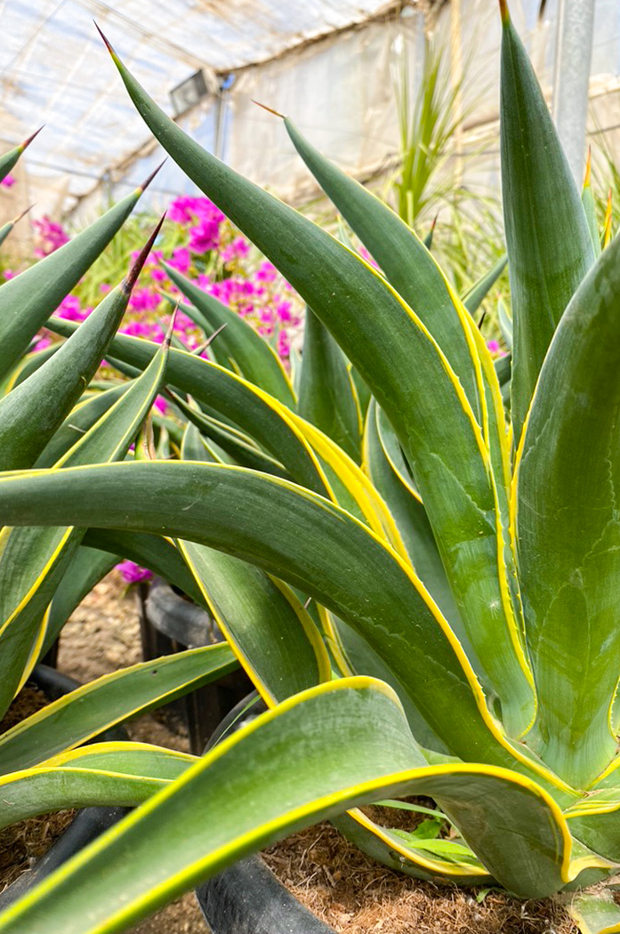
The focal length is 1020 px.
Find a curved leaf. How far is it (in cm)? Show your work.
Pixel: (537, 221)
Endpoints: (507, 19), (519, 437)
Size in the image = √((519 − 507)² + (437 − 19)²) = 418 px
Actual size ≈ 21.3 cm
Distance = focal length × actual size ÷ size in the image = 1020 × 21.3 ÷ 418 = 52.0 cm
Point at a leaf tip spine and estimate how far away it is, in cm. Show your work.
Pixel: (141, 260)
Endpoints: (124, 293), (165, 211)
Size in the image = √((165 − 124)² + (293 − 211)²) = 92 px
Actual size ≈ 4.4 cm
Distance = focal length × actual size ÷ size in the image = 1020 × 4.4 ÷ 92 = 48.8 cm
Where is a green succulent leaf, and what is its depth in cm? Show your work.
Pixel: (405, 398)
Endpoints: (115, 57), (530, 720)
Size in the image = √((530 − 115)² + (720 − 57)²) = 782 px
Actual size ≈ 41.4 cm
Distance = focal length × actual size ÷ size in the image = 1020 × 41.4 ÷ 782 = 54.0 cm
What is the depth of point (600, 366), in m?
0.415
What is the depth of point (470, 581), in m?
0.542
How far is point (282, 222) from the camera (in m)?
0.522
